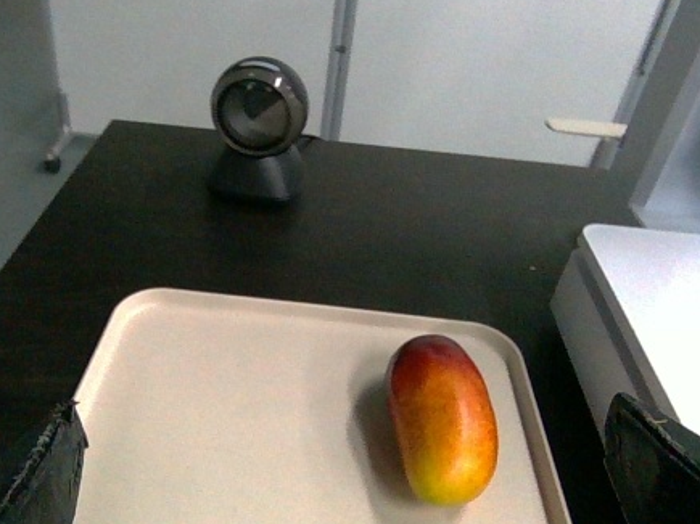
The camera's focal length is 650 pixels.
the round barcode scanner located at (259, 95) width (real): 8 centimeters.
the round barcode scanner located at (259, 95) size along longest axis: 13 centimeters.
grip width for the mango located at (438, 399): 6 centimeters.
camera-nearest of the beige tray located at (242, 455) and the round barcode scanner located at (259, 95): The beige tray.
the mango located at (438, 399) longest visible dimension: 11 centimeters.
